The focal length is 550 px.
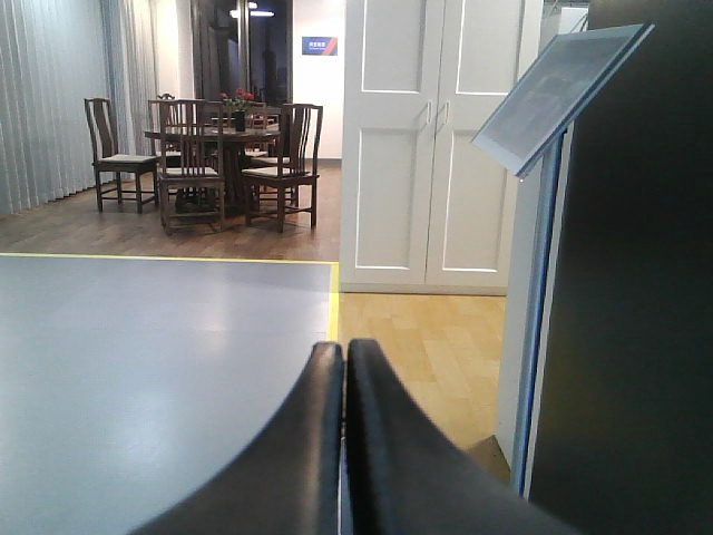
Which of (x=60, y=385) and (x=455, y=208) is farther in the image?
(x=455, y=208)

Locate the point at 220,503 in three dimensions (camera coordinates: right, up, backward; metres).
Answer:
(-0.014, -0.029, -0.062)

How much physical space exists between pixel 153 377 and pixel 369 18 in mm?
1962

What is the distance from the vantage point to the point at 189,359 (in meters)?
2.127

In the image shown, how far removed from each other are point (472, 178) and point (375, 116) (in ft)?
2.002

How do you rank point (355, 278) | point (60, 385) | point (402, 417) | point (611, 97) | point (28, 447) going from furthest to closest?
point (355, 278)
point (60, 385)
point (28, 447)
point (611, 97)
point (402, 417)

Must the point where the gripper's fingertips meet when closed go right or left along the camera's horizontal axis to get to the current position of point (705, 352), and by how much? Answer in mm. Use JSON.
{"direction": "right", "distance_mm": 447}

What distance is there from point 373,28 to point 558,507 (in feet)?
7.606

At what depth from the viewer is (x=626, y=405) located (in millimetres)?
876

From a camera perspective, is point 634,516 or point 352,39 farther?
point 352,39

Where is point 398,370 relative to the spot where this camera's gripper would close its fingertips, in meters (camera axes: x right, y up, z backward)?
(0.221, -0.484, -2.088)

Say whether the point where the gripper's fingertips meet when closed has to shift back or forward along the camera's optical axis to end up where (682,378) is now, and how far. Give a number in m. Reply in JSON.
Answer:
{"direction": "forward", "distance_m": 0.611}

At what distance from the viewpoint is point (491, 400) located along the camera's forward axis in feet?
6.541

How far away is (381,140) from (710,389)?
234.8cm

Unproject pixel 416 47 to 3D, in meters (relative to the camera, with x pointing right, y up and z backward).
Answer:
(0.368, 0.980, -2.780)

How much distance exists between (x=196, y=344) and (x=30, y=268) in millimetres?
1894

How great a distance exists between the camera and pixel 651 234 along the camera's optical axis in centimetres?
81.6

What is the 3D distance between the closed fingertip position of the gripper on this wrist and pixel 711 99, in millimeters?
755

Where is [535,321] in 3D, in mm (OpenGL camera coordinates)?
(290, -119, -832)

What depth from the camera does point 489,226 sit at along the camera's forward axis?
299.3 centimetres

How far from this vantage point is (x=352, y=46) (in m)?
2.773

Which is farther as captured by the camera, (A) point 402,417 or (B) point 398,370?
(B) point 398,370

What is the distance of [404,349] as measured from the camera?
2406mm

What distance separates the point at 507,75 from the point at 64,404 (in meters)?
2.421

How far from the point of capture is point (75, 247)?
12.890 ft

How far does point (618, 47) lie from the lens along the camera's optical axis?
60.9cm

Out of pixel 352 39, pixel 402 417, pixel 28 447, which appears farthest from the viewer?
pixel 352 39
